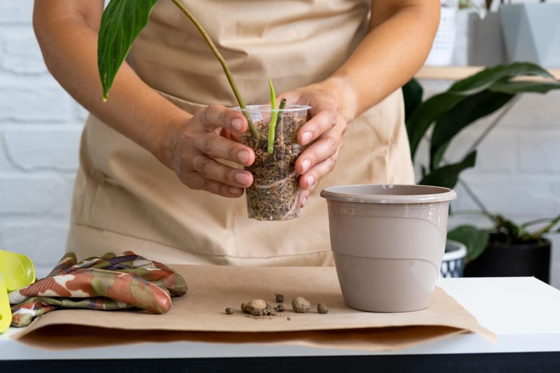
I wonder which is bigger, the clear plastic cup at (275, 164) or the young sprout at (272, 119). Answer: the clear plastic cup
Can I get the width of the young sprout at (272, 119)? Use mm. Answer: approx. 6 millimetres
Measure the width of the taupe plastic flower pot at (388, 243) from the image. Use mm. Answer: approx. 125 millimetres
